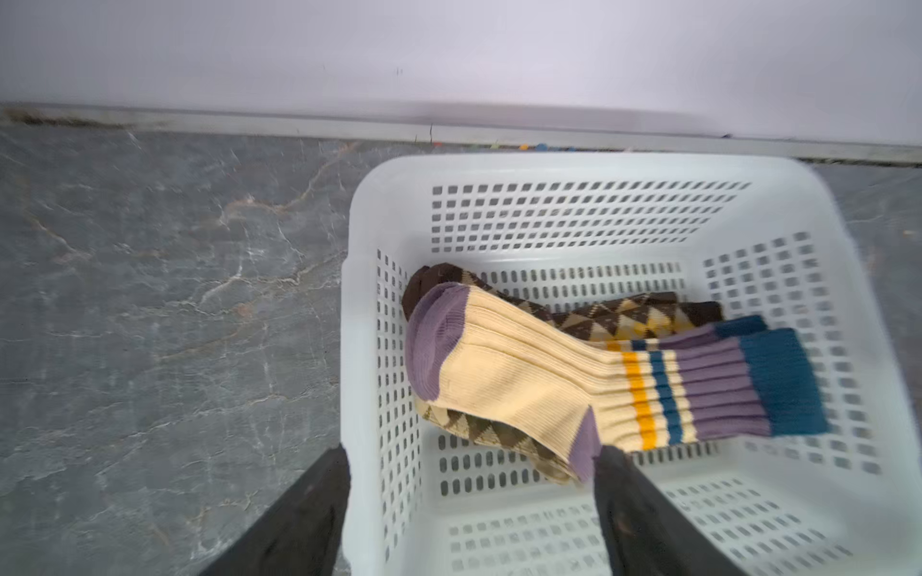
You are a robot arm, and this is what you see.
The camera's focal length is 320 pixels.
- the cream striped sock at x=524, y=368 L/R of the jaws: right
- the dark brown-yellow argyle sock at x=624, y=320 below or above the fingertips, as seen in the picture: above
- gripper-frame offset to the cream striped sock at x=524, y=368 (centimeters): right by 4, down by 7, forward by 12
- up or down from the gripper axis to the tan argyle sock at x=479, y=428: down
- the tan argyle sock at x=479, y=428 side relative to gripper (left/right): right
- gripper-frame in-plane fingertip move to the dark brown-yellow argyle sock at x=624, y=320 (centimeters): right by 14, down by 7
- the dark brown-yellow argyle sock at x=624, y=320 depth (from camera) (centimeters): 29
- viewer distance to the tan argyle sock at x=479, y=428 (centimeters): 26
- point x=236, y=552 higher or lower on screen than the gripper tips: lower
